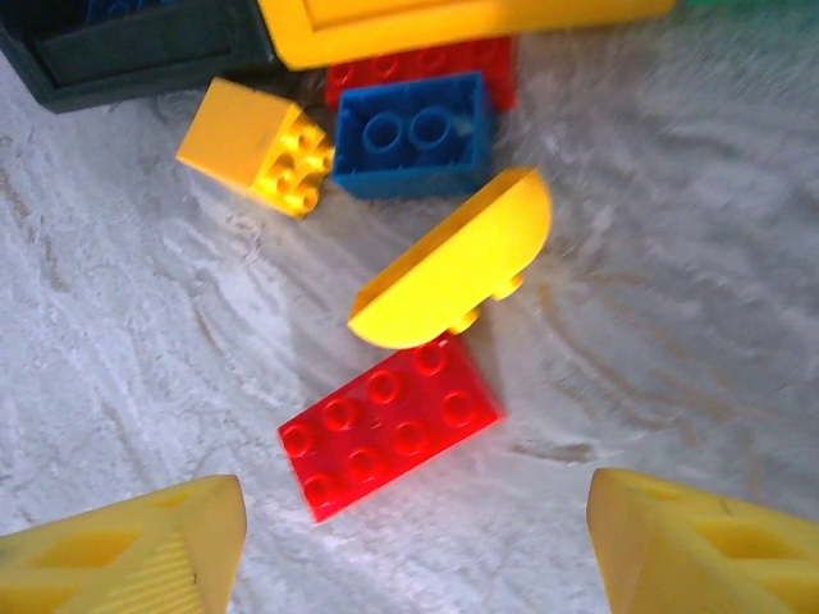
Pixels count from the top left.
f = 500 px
Query: If the image centre were the origin and the x-axis pointed left, would the yellow brick @ (251, 140)'s x value be negative or positive?
a) negative b) positive
Result: b
Query: Which edge of the yellow brick @ (251, 140), right or left as the camera sees it, should a person grab to hold it at the end nearest the gripper?
a) right b) left
Result: a
